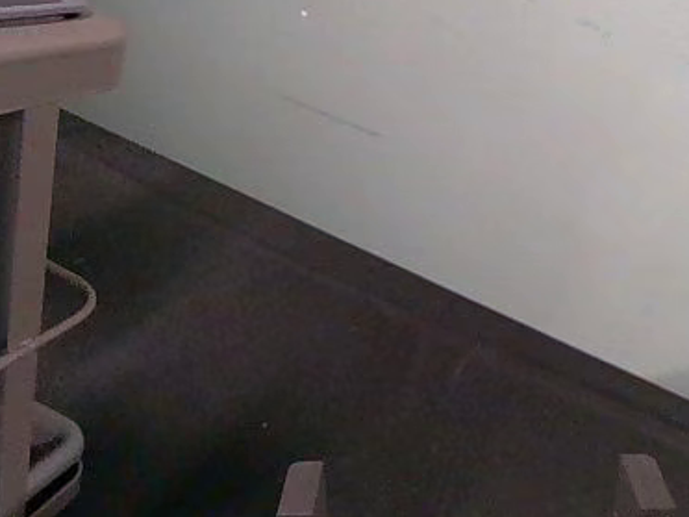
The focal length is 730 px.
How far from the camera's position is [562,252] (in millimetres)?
711

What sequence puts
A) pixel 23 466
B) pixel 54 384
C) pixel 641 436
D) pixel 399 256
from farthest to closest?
pixel 399 256 > pixel 641 436 > pixel 54 384 > pixel 23 466

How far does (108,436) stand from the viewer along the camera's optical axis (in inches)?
11.39

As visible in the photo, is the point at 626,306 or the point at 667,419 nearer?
the point at 667,419

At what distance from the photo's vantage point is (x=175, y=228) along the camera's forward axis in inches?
16.36

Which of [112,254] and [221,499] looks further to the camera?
[112,254]

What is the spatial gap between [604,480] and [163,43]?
0.654 meters

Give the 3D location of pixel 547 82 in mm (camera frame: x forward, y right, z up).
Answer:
(649, 187, 162)

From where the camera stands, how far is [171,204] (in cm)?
43.3

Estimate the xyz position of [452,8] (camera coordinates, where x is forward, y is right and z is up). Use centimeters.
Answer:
(65.6, 10.0, 23.2)

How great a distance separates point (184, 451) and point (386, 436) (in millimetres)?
84

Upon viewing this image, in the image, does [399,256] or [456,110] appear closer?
[456,110]

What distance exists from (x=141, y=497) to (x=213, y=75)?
0.593 metres

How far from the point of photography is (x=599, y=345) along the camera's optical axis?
2.425ft

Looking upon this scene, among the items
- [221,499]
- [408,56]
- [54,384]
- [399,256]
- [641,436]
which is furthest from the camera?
[399,256]

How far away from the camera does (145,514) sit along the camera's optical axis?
0.263 meters

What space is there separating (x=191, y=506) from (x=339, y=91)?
535 millimetres

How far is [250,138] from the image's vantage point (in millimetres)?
801

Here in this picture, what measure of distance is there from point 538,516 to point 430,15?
49.5 centimetres

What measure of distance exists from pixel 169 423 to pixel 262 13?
53.6 cm

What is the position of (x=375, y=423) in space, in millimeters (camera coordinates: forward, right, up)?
(325, 14, -72)

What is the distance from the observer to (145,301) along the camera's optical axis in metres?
0.361

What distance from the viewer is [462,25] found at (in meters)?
0.659
